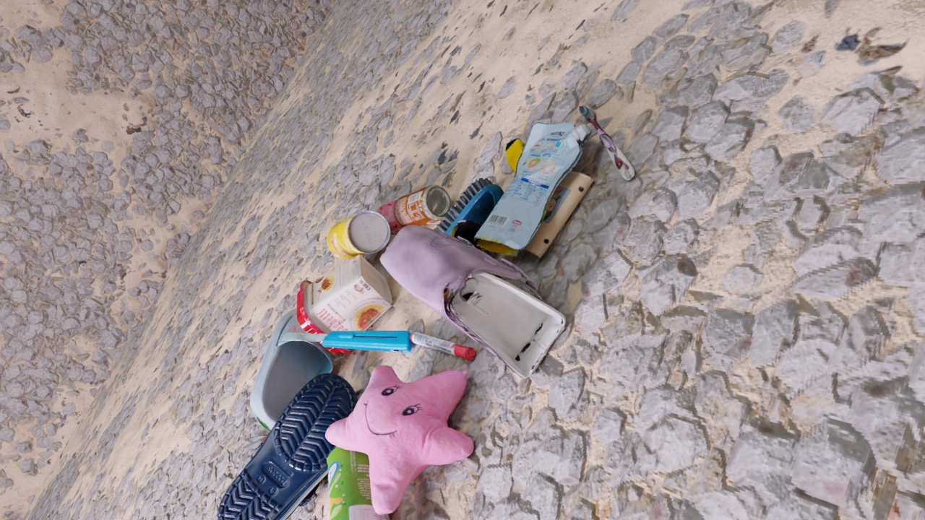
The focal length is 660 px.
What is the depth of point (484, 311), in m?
0.707
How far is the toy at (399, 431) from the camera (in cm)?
77.8
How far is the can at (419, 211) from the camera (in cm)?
108.7
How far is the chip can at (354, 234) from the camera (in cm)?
113.6
